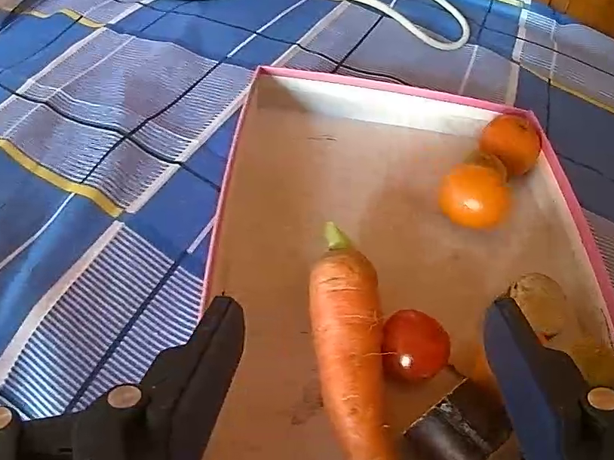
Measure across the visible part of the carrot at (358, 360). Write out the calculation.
Physical span ≈ 2.4 cm
Opposite edges: (318, 367), (381, 357)
Span in pixels = sqrt((381 - 318)^2 + (367 - 357)^2) = 64 px
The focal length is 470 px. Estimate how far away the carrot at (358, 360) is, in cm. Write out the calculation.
Depth = focal length * physical span / span in pixels = 470 * 2.4 / 64 = 17.6 cm
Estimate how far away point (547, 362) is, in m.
0.087
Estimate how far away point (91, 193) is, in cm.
22.0
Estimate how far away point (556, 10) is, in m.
0.505
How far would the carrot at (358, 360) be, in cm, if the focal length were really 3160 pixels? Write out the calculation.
Depth = focal length * physical span / span in pixels = 3160 * 2.4 / 64 = 118.5 cm
